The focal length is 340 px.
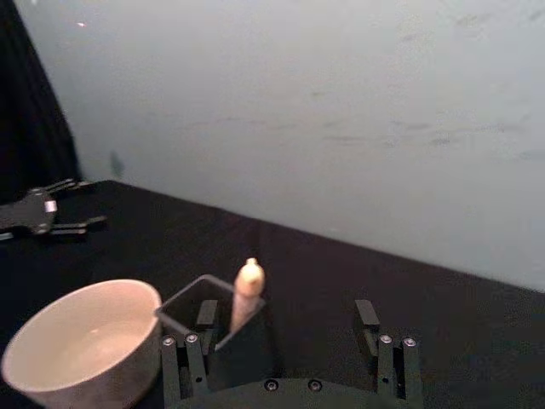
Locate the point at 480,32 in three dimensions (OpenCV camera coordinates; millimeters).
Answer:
(202, -165, 319)

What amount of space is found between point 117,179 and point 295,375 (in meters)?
0.761

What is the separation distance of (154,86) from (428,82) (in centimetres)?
49.4

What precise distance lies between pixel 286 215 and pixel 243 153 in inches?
5.07

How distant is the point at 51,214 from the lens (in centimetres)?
40.4

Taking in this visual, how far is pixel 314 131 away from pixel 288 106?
0.054m

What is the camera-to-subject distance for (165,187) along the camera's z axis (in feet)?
2.523

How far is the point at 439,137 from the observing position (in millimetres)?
380

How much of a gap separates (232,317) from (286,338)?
0.422 ft

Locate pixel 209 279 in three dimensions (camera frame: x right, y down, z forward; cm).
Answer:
(-4.7, 5.8, 25.7)

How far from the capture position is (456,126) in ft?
1.197

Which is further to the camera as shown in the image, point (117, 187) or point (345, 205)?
point (117, 187)

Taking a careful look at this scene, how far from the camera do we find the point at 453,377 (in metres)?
0.297

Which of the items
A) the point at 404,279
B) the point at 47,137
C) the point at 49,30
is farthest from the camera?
the point at 47,137

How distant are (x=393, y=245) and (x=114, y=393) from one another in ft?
1.238

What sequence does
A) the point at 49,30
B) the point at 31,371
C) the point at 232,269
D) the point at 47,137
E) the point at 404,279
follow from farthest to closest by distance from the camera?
1. the point at 47,137
2. the point at 49,30
3. the point at 232,269
4. the point at 404,279
5. the point at 31,371

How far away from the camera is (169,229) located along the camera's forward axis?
610 mm

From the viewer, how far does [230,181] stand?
0.626m

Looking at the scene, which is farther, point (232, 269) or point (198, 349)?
point (232, 269)

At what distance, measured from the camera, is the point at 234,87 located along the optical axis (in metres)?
0.526

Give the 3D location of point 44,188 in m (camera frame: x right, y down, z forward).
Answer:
(-0.300, -0.021, 0.441)

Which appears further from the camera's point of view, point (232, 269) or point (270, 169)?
point (270, 169)

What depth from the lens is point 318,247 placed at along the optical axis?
0.500m
